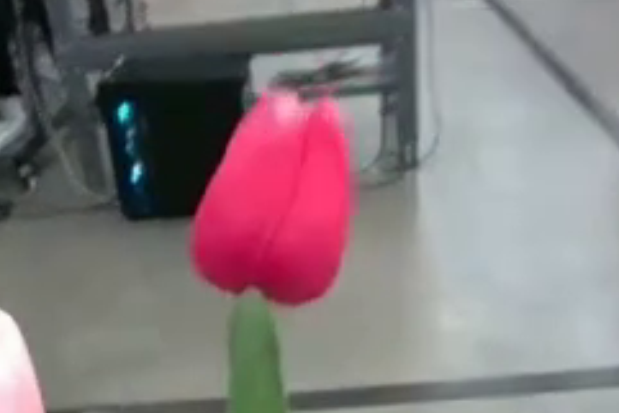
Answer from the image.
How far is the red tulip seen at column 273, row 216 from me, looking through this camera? about 6 inches
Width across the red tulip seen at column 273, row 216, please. about 1 inch
